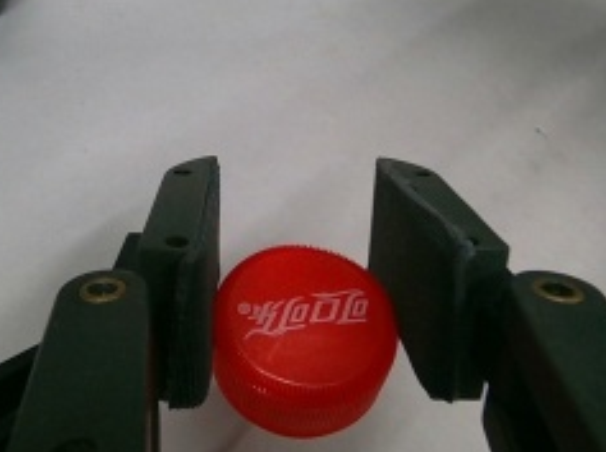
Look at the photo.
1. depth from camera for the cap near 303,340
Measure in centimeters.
8.5 centimeters.
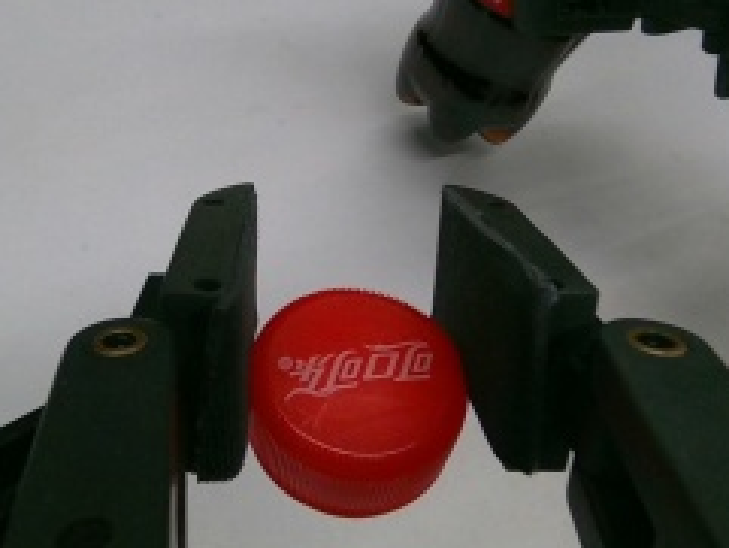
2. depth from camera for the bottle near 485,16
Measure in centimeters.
23.9 centimeters.
